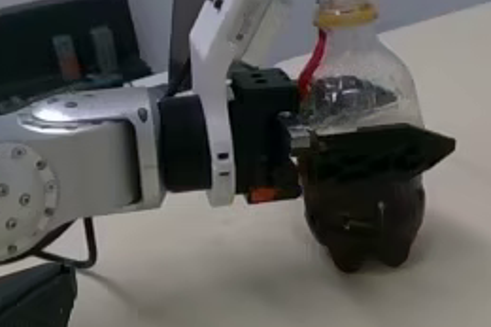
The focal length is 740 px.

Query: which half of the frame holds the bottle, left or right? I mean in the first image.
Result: Right.
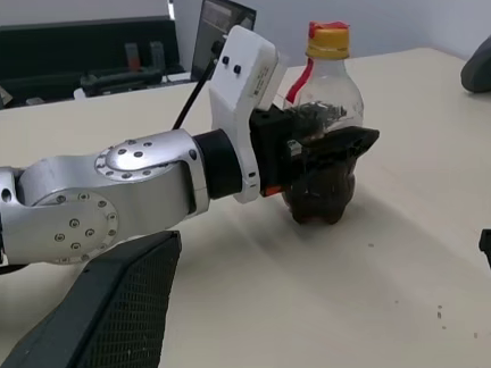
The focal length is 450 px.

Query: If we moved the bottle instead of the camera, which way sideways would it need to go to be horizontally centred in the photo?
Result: Left.
